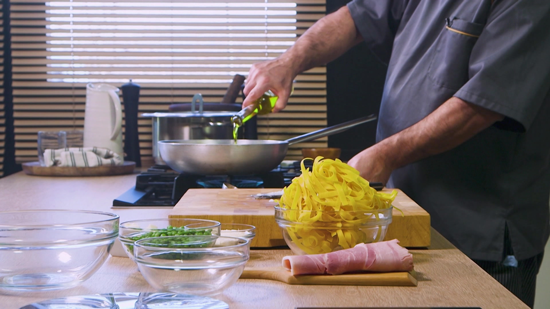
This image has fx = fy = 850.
- Compare the glass bowl located at (331,228) with the stainless steel frying pan located at (237,153): which one is closer to the camera?
1. the glass bowl
2. the stainless steel frying pan
- 1
- Sanity check: how long is the bowl of green peas located at (168,230) really?
1. 1.1 feet
2. 0.5 feet
- 2
- How long is the glass bowl located at (331,228), as best you can tell?
1. 1.1 feet
2. 0.6 feet
- 2
- How big is the stainless steel frying pan located at (237,153) along its longest side?
1. 1.1 feet
2. 1.6 feet
- 2
